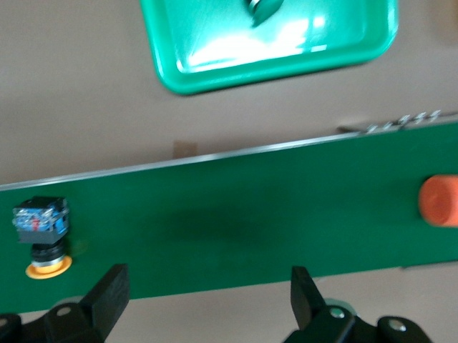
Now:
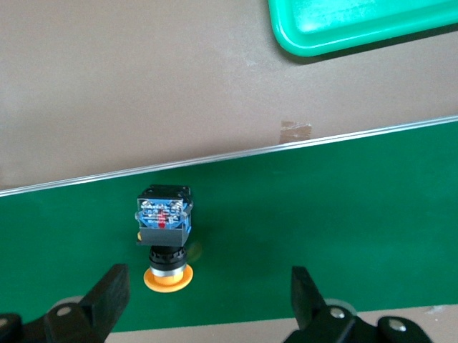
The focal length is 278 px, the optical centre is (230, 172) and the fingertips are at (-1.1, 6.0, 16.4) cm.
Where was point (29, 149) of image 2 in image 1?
out of view
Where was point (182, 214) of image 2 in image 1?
[51, 219]
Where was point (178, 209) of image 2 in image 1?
[48, 216]
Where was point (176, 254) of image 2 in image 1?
[51, 249]
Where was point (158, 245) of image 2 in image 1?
[35, 243]
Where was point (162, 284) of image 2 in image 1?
[40, 272]
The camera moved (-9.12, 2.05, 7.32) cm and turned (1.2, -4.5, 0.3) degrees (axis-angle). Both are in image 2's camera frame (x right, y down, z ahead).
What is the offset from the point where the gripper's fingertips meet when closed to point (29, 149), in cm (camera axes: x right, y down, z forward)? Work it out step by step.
Match in image 1: out of view, so can't triangulate
Depth ≈ 30.5 cm
Right of the camera ≈ -22.4 cm
Down from the camera ≈ -2.6 cm
From the fingertips = (right, down, depth) − fingertips = (-22.4, -2.6, 30.5) − (-1.1, 6.0, 16.4) = (-21.3, -8.6, 14.1) cm
Is that point where the fingertips would close? no
